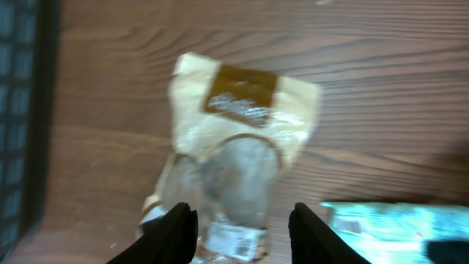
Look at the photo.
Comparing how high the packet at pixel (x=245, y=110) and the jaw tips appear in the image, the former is higher.
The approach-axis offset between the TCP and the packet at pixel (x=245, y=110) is 15.5 cm.
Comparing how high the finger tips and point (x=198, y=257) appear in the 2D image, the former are higher.
